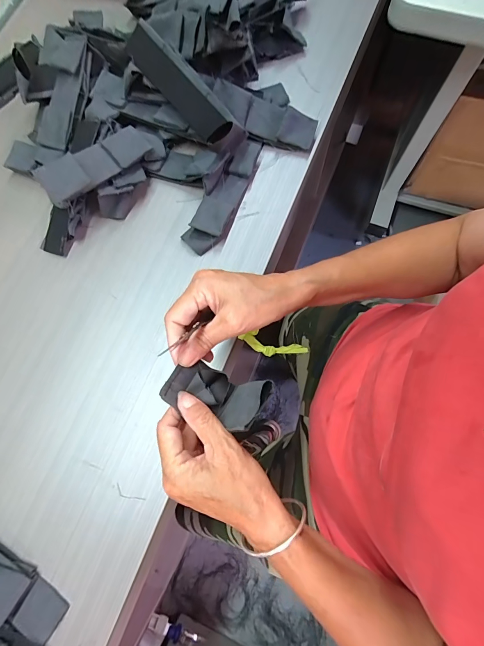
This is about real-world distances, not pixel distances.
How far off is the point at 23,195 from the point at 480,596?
635 millimetres

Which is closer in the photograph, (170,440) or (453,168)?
(170,440)

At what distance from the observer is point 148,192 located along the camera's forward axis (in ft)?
1.514

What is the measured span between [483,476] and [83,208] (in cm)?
50.5

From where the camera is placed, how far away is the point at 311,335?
0.512 metres

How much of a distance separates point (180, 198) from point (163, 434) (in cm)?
34.1

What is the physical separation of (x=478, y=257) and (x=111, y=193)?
1.399 ft

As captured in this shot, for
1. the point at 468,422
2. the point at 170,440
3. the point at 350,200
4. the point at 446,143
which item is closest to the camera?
the point at 468,422

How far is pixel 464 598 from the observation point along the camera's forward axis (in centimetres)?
17.7

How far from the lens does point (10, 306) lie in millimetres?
444

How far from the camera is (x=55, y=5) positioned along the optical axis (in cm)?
54.1

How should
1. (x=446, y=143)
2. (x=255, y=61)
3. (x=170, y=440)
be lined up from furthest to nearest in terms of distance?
1. (x=446, y=143)
2. (x=255, y=61)
3. (x=170, y=440)

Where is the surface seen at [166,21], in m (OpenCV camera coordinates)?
(-0.095, -0.378, 0.400)

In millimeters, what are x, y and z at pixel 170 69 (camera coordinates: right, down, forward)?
(-92, -327, 411)

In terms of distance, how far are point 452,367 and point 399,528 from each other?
12.4cm

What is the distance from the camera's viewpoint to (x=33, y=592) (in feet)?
1.133

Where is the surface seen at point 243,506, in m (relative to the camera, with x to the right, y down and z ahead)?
(0.001, 0.130, 0.227)

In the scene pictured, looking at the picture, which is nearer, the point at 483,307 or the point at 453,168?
the point at 483,307

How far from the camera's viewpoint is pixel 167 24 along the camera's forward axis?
0.401m

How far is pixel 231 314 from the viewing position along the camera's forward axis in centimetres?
25.5

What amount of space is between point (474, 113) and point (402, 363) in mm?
905

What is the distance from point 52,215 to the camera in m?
0.445

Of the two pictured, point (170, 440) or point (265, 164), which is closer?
point (170, 440)
